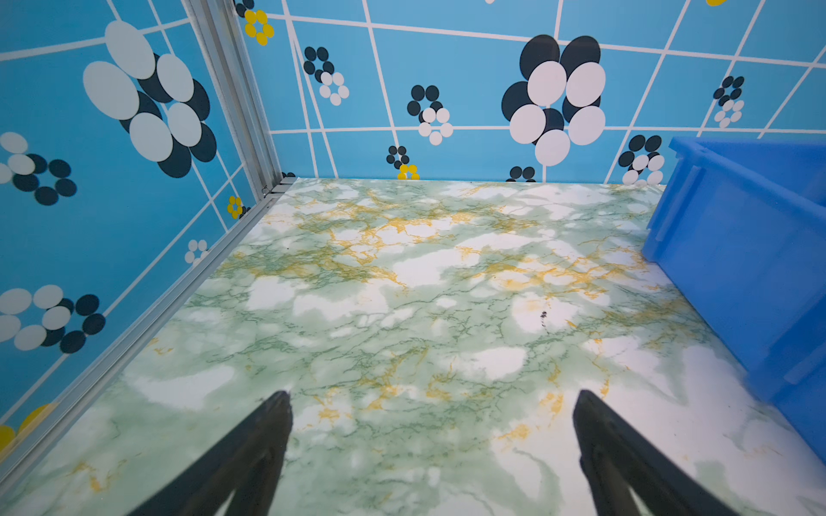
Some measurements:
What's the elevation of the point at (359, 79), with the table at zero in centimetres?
13.1 cm
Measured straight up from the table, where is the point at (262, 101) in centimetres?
10.5 cm
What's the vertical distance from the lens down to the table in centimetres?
20.0 cm
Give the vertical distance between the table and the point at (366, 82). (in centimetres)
12.7 cm
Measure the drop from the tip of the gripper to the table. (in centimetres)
10.3 cm
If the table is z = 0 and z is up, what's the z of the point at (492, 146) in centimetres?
3.6 cm
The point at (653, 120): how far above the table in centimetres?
7.1 cm
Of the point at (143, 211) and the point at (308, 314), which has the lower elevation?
the point at (308, 314)
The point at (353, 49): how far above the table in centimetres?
16.5 cm
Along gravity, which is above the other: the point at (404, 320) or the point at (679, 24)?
the point at (679, 24)
